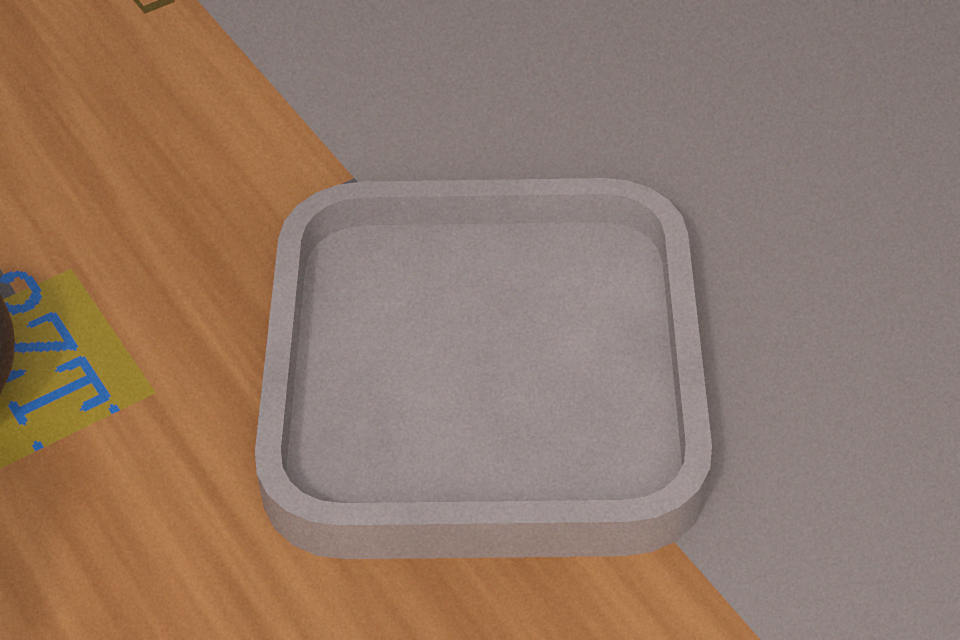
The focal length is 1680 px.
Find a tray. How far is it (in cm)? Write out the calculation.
Position in the image: (483, 372)
Endpoints: (264, 371), (702, 366)
Span in pixels = √((702 − 264)² + (371 − 366)²) = 438 px
Physical span ≈ 9.7 cm
Depth = focal length × physical span / span in pixels = 1680 × 9.7 / 438 = 37.2 cm
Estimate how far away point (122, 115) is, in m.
0.448
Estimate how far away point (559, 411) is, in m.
0.375
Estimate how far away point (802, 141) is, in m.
0.436
